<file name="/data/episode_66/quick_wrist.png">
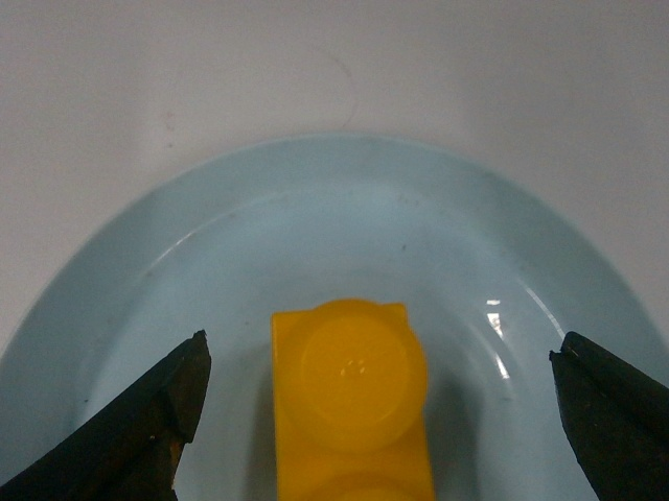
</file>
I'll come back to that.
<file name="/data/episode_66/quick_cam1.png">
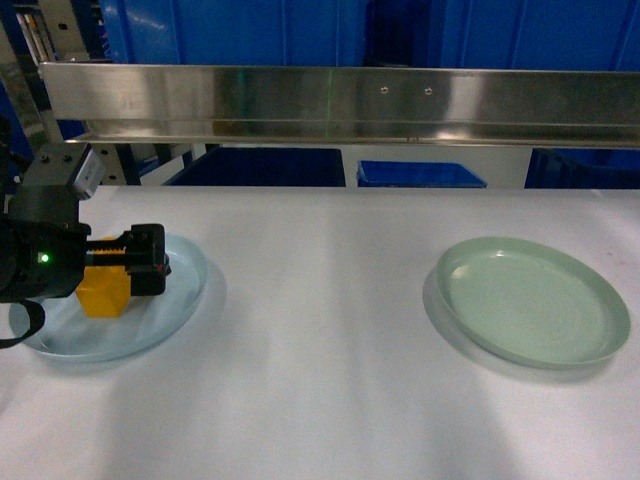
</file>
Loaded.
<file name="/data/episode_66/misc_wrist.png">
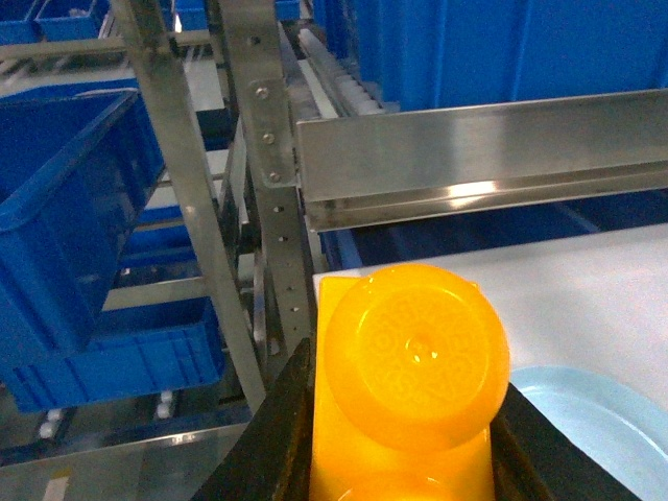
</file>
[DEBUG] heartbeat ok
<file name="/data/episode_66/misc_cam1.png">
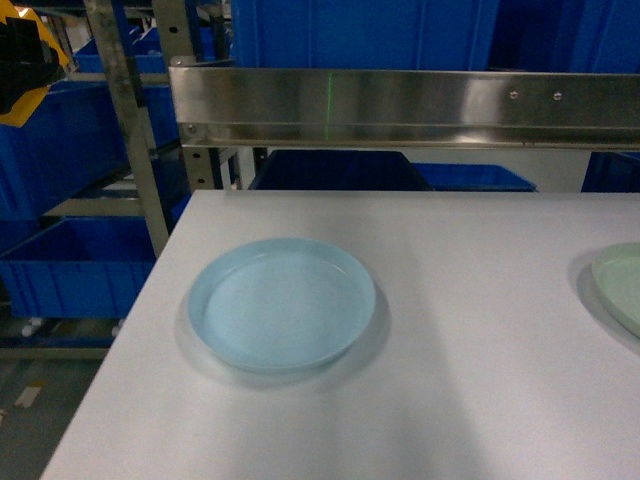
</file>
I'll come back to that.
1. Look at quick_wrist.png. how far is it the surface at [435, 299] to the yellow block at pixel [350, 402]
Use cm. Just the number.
7.0
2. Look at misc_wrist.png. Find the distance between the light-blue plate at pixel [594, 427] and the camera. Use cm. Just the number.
31.9
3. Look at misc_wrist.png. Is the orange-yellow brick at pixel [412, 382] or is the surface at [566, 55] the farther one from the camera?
surface at [566, 55]
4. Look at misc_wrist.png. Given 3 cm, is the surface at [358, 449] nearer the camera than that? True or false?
False
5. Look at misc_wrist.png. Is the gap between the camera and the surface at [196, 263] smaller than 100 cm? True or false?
True
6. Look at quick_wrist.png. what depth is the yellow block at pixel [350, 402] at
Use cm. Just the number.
7.4
